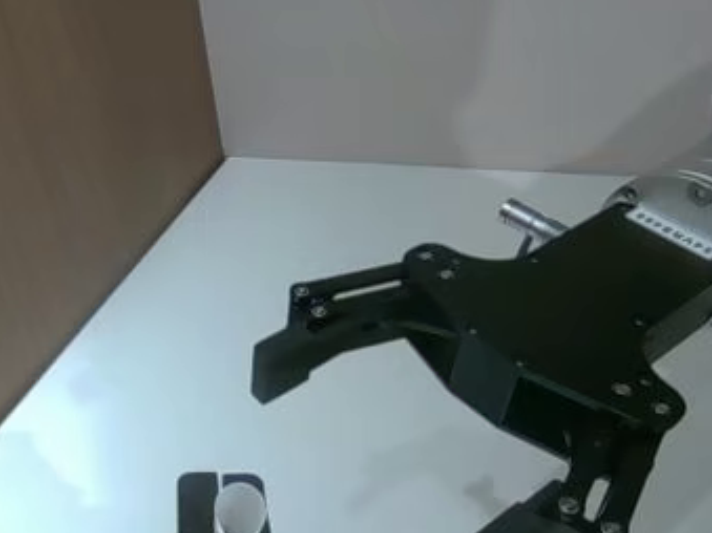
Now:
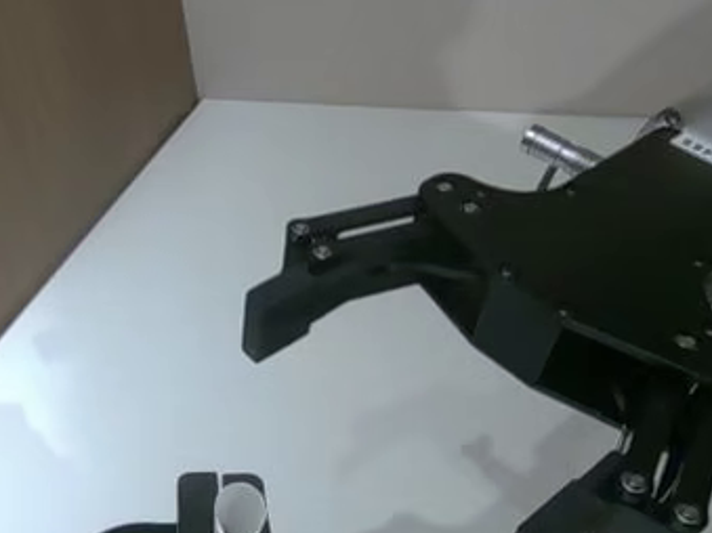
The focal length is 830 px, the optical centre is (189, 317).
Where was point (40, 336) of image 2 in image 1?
[72, 381]
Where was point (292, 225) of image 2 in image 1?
[295, 288]
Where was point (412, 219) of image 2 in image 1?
[399, 282]
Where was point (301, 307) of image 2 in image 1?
[301, 357]
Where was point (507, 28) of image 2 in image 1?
[512, 92]
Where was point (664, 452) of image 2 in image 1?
[599, 480]
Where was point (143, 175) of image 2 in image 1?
[170, 228]
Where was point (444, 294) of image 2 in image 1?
[425, 348]
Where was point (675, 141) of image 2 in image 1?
[630, 215]
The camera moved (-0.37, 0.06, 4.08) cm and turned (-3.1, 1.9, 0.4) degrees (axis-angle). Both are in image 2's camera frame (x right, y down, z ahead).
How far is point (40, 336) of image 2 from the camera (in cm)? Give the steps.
Match in image 1: (72, 381)
Lens distortion: small
With the camera's turn undone = (72, 381) rotated by (3.1, -1.9, -0.4) degrees = (44, 337)
Parallax in x = 44 − 40 = 4 px, too small to triangulate
Estimated depth ≈ 58.4 cm
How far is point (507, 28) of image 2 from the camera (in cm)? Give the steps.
Match in image 1: (512, 92)
Lens distortion: small
With the camera's turn undone = (512, 92) rotated by (3.1, -1.9, -0.4) degrees = (484, 44)
Parallax in x = 484 − 507 = -23 px
Pixels from centre = 484 − 189 = 295 px
Depth = (focal length × move right − pixels from centre × move ahead) ÷ parallax = (830 × (-0.37) − 295 × 4.08) ÷ (-23) = (-307.1 − 1203.6) ÷ (-23) = -1510.7 ÷ (-23) = 65.7 cm
